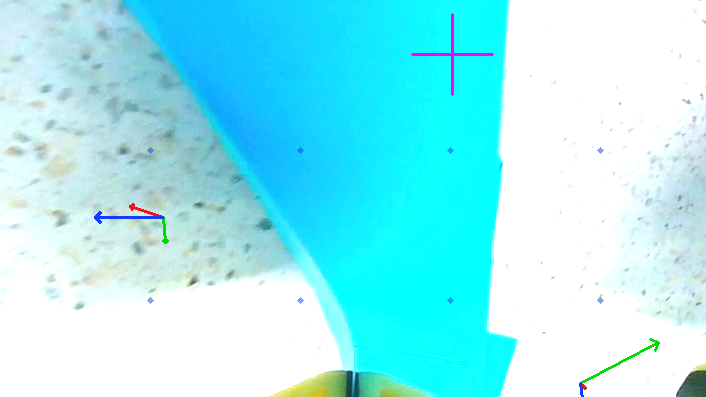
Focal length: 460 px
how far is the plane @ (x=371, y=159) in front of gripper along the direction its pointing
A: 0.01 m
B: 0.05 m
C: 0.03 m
B
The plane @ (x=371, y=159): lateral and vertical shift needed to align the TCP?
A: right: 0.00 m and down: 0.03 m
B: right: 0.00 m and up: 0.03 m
B
